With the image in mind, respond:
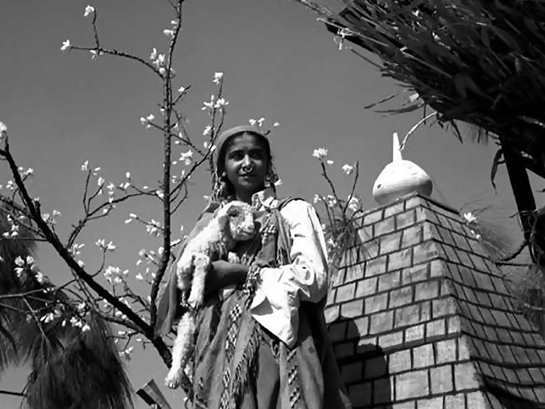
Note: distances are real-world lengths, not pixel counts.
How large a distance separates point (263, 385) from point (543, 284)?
3.89 feet

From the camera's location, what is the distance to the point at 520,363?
3424 mm

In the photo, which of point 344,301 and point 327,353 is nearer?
point 327,353

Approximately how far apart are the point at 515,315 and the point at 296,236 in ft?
4.69

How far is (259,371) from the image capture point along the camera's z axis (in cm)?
279

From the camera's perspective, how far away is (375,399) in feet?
10.8

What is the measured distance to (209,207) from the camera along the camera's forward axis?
3438mm

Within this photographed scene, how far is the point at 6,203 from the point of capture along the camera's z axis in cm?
623

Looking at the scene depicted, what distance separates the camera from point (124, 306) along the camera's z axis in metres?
5.79

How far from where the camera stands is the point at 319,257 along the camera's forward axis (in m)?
2.93

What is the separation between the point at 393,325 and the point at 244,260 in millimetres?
842

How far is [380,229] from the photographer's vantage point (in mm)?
3986

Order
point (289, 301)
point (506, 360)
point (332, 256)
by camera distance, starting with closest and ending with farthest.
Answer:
point (289, 301), point (506, 360), point (332, 256)

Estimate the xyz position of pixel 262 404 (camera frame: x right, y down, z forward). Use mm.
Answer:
(-37, 726, 2725)

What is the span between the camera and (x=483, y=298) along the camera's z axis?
3633 millimetres

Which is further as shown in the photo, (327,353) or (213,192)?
(213,192)

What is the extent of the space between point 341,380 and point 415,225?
1104 millimetres

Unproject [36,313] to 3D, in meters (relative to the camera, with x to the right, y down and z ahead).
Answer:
(-2.04, 0.94, 6.48)

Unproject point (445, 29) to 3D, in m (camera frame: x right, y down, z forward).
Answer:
(0.52, -0.52, 2.25)

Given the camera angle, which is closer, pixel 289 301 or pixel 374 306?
pixel 289 301

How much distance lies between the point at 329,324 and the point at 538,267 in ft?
3.75

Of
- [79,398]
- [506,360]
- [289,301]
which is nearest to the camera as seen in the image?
[289,301]

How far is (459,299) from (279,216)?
937mm
